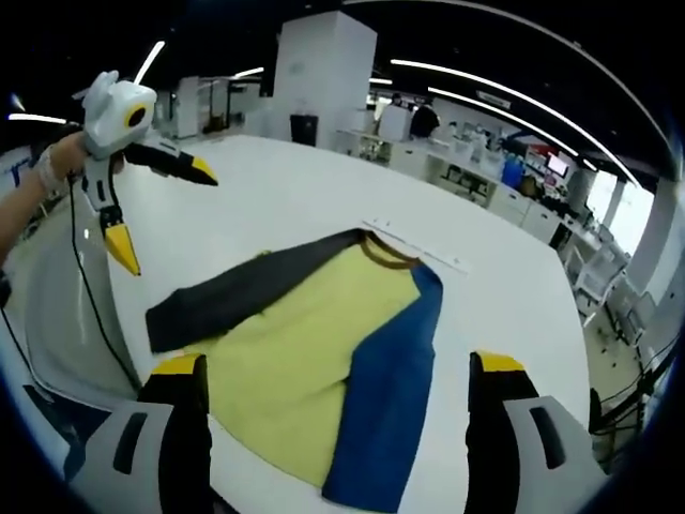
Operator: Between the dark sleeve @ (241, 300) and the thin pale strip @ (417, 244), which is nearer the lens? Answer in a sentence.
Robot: Of the dark sleeve @ (241, 300) and the thin pale strip @ (417, 244), the one nearer the lens is the dark sleeve.
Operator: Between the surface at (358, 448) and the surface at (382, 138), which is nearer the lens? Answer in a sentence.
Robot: Of the surface at (358, 448) and the surface at (382, 138), the one nearer the lens is the surface at (358, 448).
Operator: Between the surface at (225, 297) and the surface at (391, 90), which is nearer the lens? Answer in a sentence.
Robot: Of the surface at (225, 297) and the surface at (391, 90), the one nearer the lens is the surface at (225, 297).
